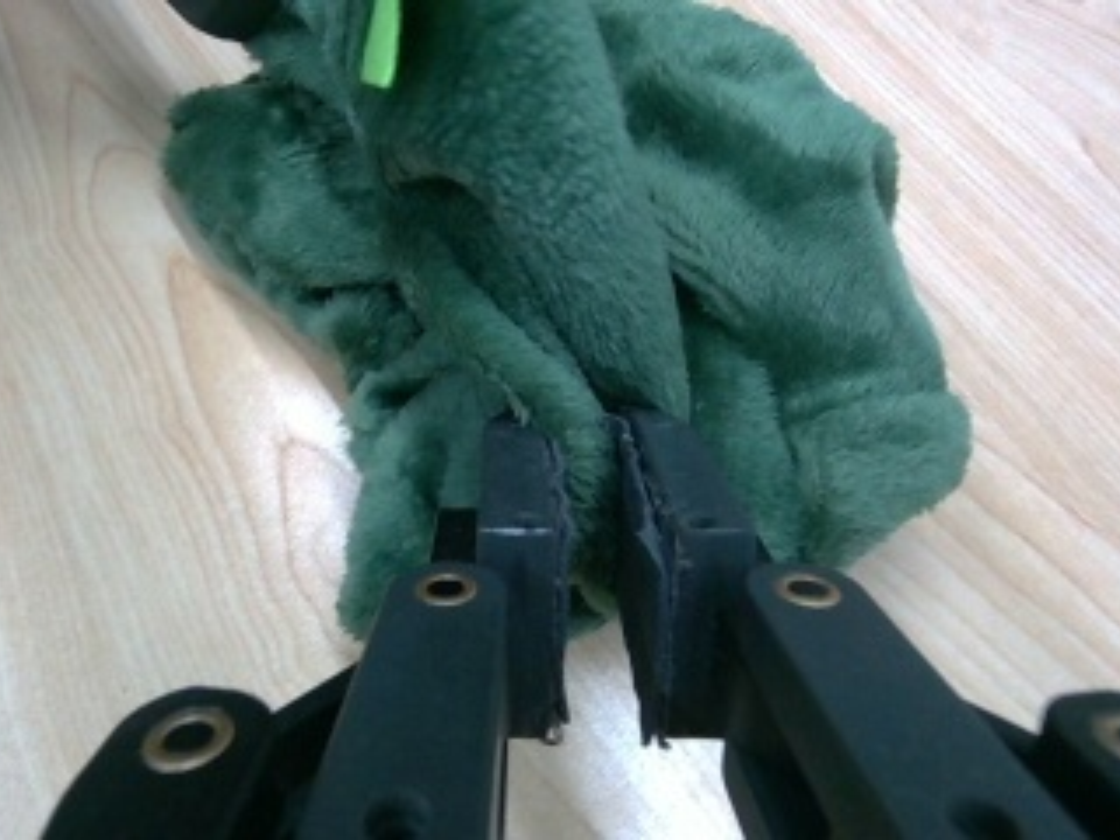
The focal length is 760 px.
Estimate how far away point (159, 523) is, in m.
0.147
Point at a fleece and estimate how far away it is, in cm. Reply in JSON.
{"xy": [561, 225], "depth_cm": 9.0}
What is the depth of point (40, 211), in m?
0.182
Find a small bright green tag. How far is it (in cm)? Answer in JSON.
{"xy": [379, 43], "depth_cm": 8.4}
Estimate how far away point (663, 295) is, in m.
0.094
